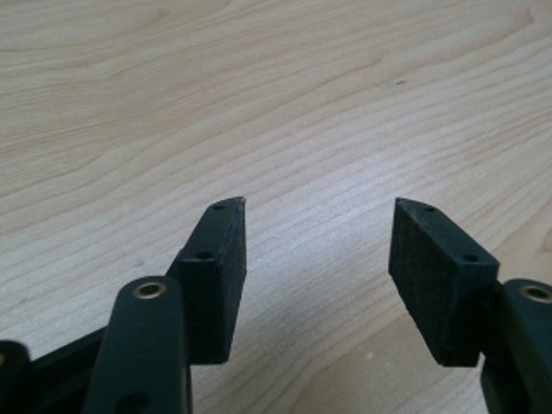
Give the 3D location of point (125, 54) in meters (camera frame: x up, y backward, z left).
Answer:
(0.082, -0.201, 0.081)

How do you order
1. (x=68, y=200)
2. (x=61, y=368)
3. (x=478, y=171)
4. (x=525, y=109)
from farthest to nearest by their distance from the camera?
(x=525, y=109)
(x=478, y=171)
(x=68, y=200)
(x=61, y=368)

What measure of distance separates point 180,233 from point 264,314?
45mm

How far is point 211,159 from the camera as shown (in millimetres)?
166

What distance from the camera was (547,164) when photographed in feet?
0.581

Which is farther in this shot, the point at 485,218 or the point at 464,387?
the point at 485,218

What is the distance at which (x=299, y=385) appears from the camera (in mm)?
118

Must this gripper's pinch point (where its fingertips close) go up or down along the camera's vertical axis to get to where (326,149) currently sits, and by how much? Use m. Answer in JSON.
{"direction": "up", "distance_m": 0.034}

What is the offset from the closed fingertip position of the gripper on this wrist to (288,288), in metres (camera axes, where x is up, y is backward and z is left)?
(-0.022, -0.022, 0.007)

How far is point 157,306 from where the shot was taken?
0.212 feet

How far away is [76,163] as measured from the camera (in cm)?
16.0

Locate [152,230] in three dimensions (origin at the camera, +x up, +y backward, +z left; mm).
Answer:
(-9, -145, 47)

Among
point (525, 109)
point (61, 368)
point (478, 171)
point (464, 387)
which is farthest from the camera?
point (525, 109)

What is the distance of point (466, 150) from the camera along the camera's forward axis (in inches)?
7.04

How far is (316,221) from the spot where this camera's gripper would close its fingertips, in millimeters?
39

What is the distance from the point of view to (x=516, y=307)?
0.062 meters

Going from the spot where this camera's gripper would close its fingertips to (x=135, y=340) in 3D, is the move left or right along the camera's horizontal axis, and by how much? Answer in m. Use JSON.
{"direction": "left", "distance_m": 0.033}

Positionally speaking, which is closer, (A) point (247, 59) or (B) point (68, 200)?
(B) point (68, 200)

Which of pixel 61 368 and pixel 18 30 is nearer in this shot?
pixel 61 368

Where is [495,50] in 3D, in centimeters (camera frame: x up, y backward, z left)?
(9.6, -22.6, -13.5)

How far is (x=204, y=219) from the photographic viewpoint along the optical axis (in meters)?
0.090

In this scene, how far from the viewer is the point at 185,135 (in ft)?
0.565

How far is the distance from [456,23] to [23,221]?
266 millimetres

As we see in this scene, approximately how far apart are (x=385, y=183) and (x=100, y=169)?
0.122 m

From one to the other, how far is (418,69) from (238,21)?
0.359 ft

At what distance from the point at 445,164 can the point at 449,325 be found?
0.117 meters

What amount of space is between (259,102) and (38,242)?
11.3cm
